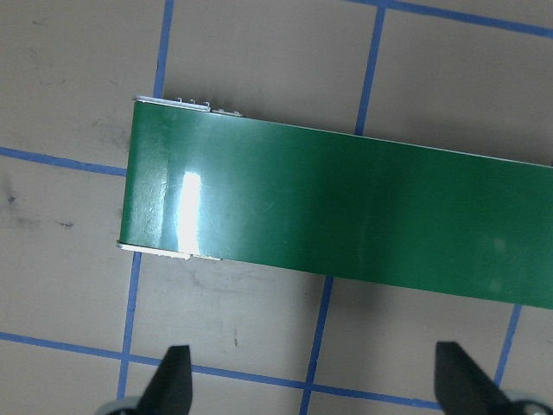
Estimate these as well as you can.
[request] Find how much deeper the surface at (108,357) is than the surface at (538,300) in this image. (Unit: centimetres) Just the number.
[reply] 9
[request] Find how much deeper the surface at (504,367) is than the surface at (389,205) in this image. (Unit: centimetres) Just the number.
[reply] 10
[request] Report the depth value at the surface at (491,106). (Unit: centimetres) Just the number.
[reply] 47
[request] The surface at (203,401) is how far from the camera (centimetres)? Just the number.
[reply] 52
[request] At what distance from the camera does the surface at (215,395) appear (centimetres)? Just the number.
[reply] 52
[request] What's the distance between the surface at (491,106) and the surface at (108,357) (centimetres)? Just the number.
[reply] 57
